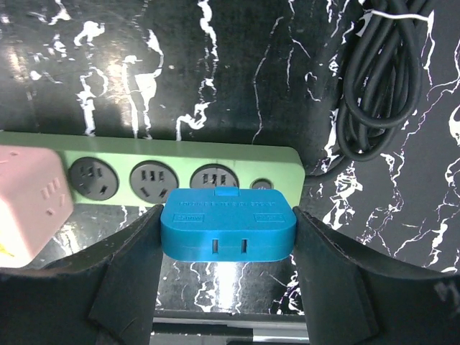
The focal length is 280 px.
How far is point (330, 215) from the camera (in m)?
0.259
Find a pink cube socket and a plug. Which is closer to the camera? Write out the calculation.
Pink cube socket: at (36, 199), depth ≈ 16.8 cm
Plug: at (233, 224), depth ≈ 12.4 cm
Comparison: 12.4 < 16.8
Closer: plug
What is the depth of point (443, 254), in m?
0.282
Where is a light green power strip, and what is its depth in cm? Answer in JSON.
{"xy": [253, 163], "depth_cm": 20.1}
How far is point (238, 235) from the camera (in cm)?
12.1
